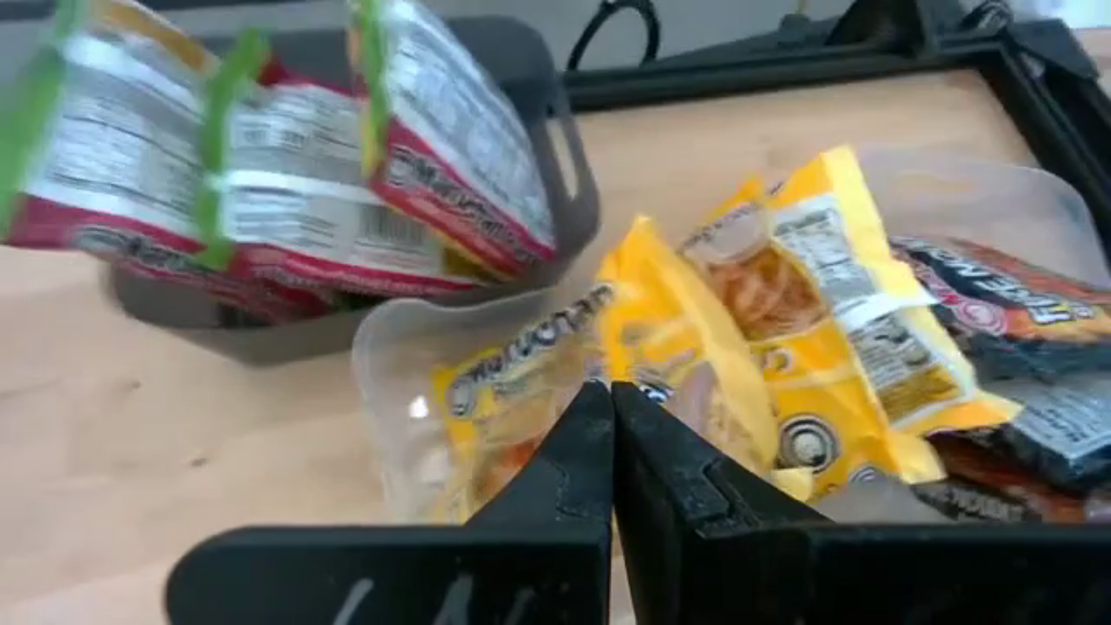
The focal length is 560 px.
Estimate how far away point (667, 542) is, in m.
0.067
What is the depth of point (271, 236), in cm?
22.3
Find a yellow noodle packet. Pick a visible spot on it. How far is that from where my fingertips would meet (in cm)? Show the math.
Where the fingertips would meet: pixel (611, 415), depth ≈ 11.0 cm
Yellow noodle packet: pixel (842, 337), depth ≈ 19.3 cm
Ahead = object depth - fingertip depth = 19.3 - 11.0 = 8.3 cm
Right of the fingertips ≈ 8.8 cm
Down from the fingertips ≈ -1.2 cm
Straight-line distance = √(ahead² + right² + down²) = √(8.3² + 8.8² + (-1.2)²) = 12.2 cm
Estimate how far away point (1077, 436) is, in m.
0.211
